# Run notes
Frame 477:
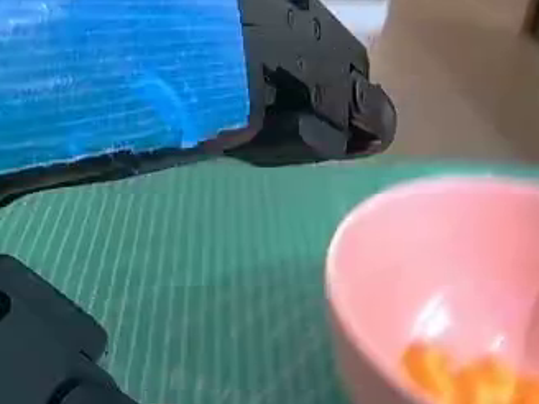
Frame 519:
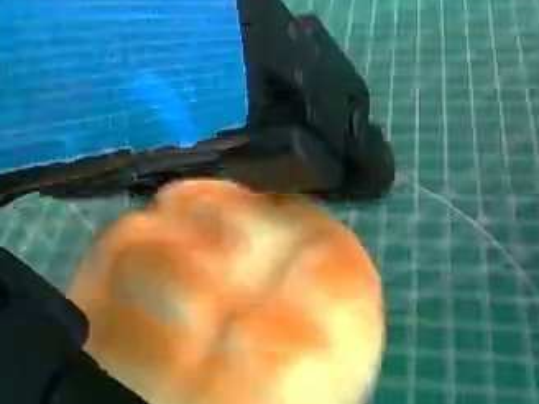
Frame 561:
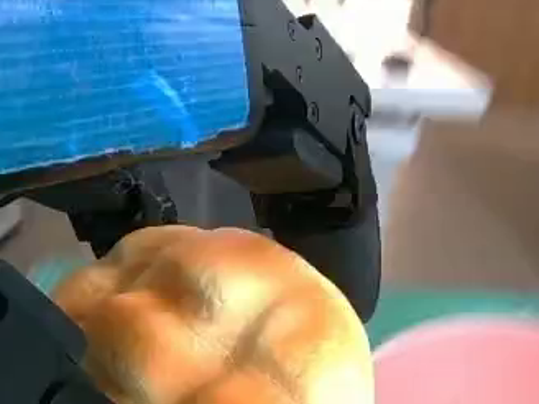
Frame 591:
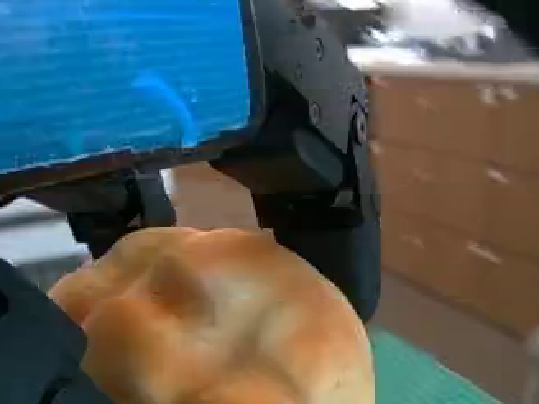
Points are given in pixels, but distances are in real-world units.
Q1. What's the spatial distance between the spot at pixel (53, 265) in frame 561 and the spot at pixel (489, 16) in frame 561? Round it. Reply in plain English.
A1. Straight-line distance, the spot at pixel (53, 265) in frame 561 to the spot at pixel (489, 16) in frame 561: 278 centimetres.

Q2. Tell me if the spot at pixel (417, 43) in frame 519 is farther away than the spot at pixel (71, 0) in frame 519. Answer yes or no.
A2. yes

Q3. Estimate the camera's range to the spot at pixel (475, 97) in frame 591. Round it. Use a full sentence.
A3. From where the picture was taken, the spot at pixel (475, 97) in frame 591 is about 209 centimetres away.

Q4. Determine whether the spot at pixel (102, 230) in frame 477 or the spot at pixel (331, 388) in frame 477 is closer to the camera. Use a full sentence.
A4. Looking at the spot at pixel (102, 230) in frame 477 and the spot at pixel (331, 388) in frame 477, the camera sits closer to the spot at pixel (331, 388) in frame 477.

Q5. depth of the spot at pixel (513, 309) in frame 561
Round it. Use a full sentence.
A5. The spot at pixel (513, 309) in frame 561 appears at a camera distance of 52 centimetres.

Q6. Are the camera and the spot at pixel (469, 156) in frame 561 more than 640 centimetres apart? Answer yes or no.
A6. no

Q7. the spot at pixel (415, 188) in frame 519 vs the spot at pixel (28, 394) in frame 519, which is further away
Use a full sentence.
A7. Between the spot at pixel (415, 188) in frame 519 and the spot at pixel (28, 394) in frame 519, the one lying at greater depth is the spot at pixel (415, 188) in frame 519.

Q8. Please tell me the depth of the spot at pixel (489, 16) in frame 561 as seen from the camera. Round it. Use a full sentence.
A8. The spot at pixel (489, 16) in frame 561 has a depth from the camera of 291 centimetres.

